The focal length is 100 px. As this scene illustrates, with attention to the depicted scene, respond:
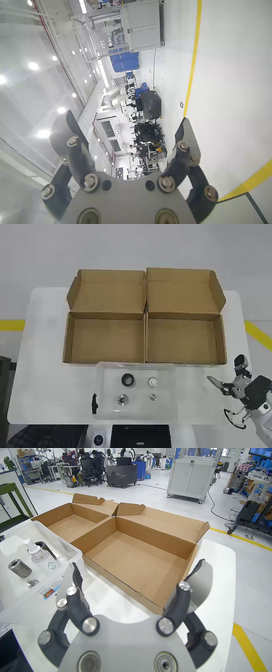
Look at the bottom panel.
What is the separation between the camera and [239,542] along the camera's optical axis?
138.5cm

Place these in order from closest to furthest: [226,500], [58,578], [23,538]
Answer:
[58,578] < [23,538] < [226,500]

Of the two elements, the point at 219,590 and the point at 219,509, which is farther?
the point at 219,509

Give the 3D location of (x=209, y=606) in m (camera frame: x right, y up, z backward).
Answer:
(0.195, -0.124, -0.237)

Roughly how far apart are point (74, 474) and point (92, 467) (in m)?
0.78

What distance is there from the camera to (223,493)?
3.12 meters

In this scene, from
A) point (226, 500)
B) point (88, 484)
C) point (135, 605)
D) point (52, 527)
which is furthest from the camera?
point (88, 484)

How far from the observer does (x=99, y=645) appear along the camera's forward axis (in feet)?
0.17

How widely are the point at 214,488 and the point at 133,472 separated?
3.10 metres

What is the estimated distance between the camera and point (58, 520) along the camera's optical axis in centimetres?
53.5

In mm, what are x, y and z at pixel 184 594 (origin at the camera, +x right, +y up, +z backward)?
(41, -29, -76)

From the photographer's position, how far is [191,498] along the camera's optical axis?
108.04 inches

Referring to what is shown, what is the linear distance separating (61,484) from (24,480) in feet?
5.84

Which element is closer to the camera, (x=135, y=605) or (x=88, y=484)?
(x=135, y=605)

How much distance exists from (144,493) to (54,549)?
3312mm

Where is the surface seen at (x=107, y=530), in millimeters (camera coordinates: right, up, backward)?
(-98, 105, -416)

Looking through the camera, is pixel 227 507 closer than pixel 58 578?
No

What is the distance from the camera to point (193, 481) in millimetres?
2299

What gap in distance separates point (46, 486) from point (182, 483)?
547.4 centimetres

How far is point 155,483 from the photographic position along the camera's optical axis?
4146 mm

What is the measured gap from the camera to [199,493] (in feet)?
7.79

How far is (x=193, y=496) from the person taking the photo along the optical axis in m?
2.49

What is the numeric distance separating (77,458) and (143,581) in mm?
5611
